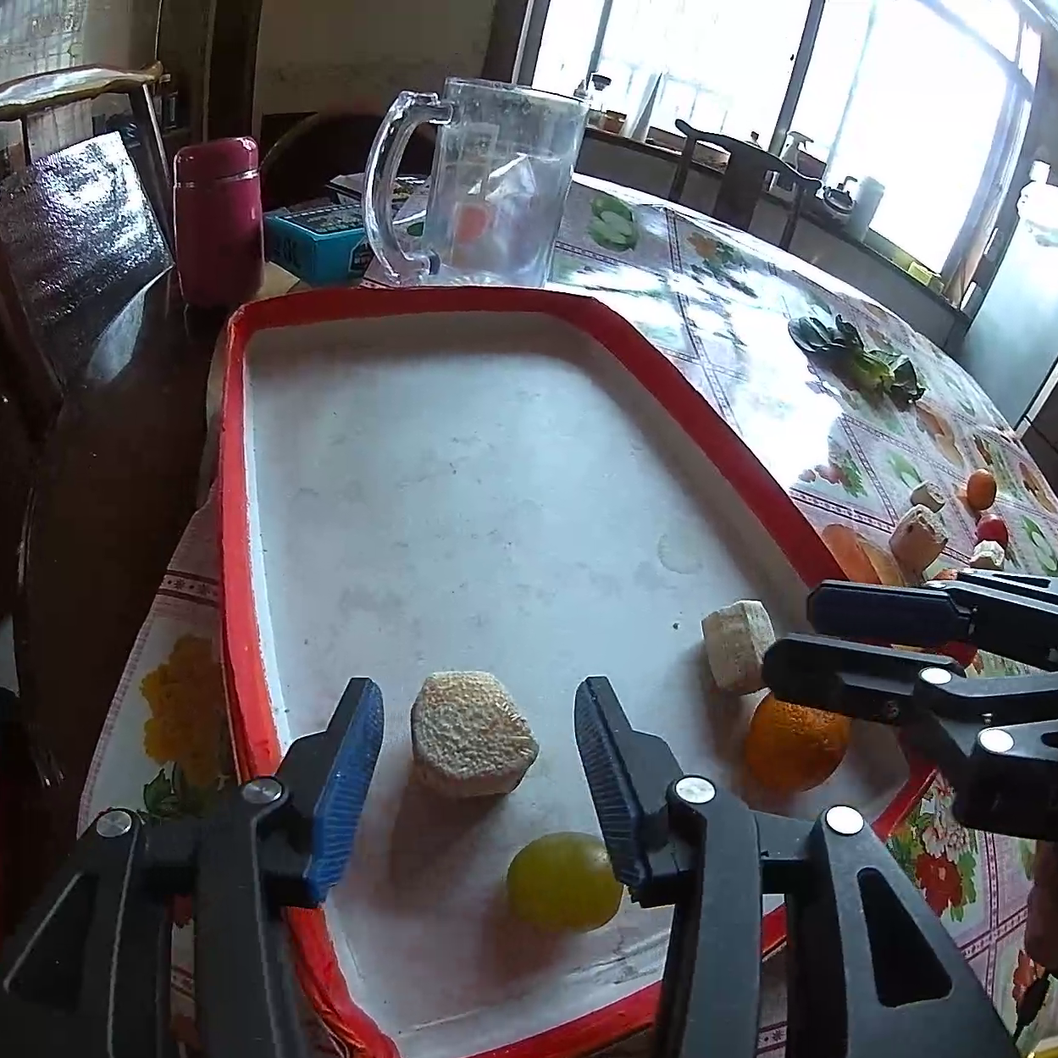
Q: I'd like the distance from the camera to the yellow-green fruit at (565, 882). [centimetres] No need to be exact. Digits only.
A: 10
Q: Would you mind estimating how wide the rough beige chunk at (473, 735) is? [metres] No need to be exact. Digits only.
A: 0.03
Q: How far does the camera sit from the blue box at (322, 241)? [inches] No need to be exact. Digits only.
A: 11
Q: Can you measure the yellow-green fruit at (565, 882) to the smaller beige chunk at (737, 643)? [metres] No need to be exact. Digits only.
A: 0.09
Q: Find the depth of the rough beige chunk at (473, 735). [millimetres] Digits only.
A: 110
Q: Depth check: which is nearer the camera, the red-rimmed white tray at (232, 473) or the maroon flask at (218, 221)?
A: red-rimmed white tray
